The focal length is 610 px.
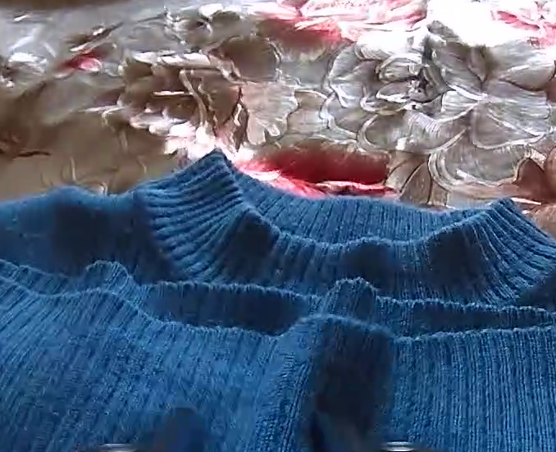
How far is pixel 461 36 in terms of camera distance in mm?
312

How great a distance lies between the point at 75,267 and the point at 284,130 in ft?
0.374

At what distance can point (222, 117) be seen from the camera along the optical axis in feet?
0.960

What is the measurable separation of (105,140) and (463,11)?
0.216m

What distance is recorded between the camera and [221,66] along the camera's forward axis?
32.7cm

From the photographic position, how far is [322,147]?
0.267 m

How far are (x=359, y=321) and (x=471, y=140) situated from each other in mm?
117

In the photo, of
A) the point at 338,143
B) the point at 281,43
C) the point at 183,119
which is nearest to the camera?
the point at 338,143

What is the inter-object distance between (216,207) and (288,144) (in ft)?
0.199

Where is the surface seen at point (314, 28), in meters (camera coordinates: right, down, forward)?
(0.021, -0.113, 0.338)

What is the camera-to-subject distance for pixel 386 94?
0.284m

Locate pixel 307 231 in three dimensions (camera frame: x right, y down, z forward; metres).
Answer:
(0.010, 0.002, 0.216)

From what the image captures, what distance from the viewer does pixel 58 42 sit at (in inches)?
14.79

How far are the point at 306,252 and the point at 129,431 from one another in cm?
8.5

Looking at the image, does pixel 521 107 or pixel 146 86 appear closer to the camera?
pixel 521 107

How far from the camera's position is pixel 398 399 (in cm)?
16.1

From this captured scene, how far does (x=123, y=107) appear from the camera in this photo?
0.311 metres

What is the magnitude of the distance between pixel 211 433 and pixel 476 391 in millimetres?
76

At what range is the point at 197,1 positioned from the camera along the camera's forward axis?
40.2cm

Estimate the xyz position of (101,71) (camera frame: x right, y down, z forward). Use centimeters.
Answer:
(-10.2, -9.1, 33.9)

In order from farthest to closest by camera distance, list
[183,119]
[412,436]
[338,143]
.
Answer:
[183,119] > [338,143] > [412,436]

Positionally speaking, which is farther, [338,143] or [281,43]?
[281,43]
